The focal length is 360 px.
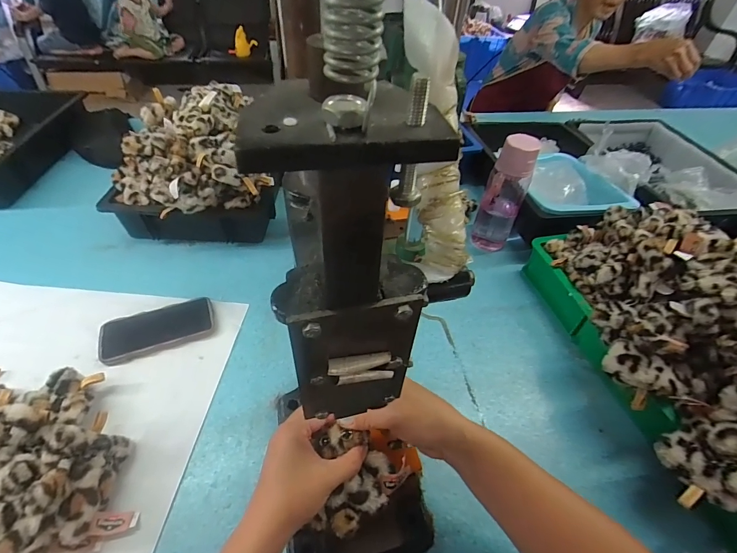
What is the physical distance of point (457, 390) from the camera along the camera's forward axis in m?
0.548

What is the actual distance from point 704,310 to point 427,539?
17.96 inches

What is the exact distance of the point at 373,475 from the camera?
376mm

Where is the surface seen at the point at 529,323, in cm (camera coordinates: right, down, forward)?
(29.2, 8.5, 64.8)

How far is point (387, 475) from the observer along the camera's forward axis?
374 millimetres

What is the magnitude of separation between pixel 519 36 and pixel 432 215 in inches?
59.73

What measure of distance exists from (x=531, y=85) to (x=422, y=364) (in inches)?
56.84

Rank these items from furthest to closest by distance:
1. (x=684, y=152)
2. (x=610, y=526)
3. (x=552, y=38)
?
(x=552, y=38) > (x=684, y=152) > (x=610, y=526)

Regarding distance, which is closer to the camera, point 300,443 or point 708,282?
point 300,443

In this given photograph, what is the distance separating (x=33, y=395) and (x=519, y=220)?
0.906 meters

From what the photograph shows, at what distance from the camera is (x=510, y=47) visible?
1.442 m

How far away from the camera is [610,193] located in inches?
30.52

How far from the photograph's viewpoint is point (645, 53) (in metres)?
0.949

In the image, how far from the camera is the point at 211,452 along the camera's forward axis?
18.50 inches

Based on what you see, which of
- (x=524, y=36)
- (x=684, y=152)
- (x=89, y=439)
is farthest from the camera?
(x=524, y=36)

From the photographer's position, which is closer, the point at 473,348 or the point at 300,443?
the point at 300,443

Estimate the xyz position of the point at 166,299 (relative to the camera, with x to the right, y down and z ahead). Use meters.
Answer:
(-0.364, 0.041, 0.644)

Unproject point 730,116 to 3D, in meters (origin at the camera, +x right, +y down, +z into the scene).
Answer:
(1.135, -0.499, 1.119)

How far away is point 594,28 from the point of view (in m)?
1.380

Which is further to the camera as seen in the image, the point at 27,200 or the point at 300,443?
the point at 27,200

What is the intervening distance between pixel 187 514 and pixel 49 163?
949 millimetres

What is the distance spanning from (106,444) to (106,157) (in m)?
0.822

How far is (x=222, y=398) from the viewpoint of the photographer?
52.2cm
